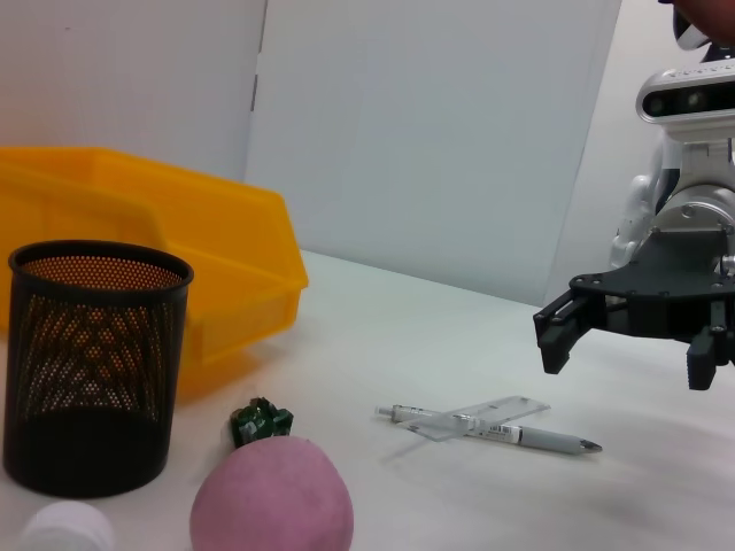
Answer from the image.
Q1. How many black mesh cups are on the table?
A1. Just one

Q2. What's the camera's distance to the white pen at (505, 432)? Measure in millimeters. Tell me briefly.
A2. Estimated at 463 millimetres.

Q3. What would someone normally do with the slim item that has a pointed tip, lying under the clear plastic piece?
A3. Write with it

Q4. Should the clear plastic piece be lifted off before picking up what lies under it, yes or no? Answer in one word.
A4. Yes

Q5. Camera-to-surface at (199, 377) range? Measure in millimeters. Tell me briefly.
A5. The depth is 478 millimetres.

